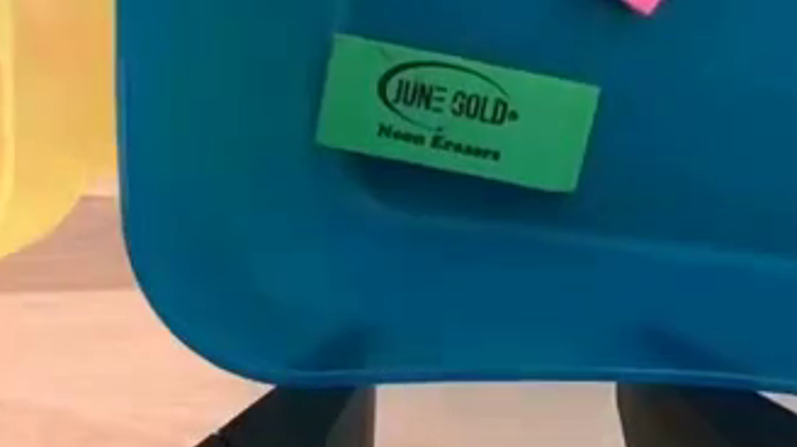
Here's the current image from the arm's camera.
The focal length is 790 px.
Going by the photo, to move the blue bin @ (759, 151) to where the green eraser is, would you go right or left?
left

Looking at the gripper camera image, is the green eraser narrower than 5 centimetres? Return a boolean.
true

